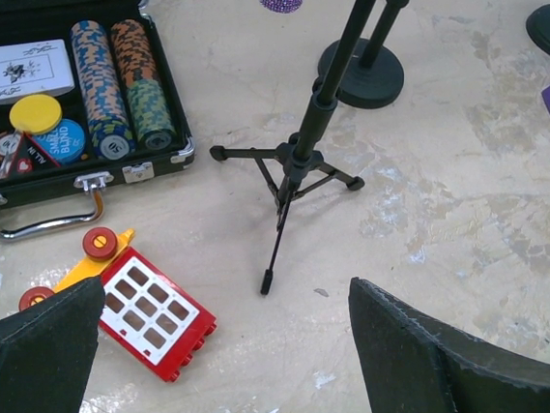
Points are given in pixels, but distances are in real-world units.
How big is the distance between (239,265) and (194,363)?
9.8 cm

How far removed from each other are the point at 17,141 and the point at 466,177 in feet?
1.60

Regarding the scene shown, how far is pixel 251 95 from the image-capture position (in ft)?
1.64

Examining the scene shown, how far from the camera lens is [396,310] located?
0.357ft

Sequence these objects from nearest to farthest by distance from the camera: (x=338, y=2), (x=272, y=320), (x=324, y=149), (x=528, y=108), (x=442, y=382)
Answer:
(x=442, y=382)
(x=272, y=320)
(x=324, y=149)
(x=528, y=108)
(x=338, y=2)

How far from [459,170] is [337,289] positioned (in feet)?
0.72

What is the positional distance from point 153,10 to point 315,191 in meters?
0.33

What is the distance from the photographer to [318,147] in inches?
18.92

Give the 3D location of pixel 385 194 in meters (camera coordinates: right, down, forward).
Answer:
(0.120, -0.012, 0.467)

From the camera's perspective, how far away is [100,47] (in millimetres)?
437

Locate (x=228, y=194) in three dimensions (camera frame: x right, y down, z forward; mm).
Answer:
(-49, -12, 433)

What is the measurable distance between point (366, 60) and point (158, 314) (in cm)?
38.7

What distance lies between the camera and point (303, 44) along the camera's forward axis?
0.56m

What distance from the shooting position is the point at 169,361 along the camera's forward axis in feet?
1.04

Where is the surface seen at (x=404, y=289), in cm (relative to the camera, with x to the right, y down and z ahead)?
(12.8, 8.3, 41.9)

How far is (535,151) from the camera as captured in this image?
53.6 centimetres

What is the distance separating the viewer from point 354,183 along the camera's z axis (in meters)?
0.45

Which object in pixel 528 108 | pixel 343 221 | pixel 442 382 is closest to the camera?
pixel 442 382

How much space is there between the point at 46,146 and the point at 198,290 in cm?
21.2

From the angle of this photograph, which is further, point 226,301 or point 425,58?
point 425,58

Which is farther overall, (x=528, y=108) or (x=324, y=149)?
(x=528, y=108)

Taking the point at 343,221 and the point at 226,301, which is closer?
the point at 226,301

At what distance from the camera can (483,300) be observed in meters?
0.43
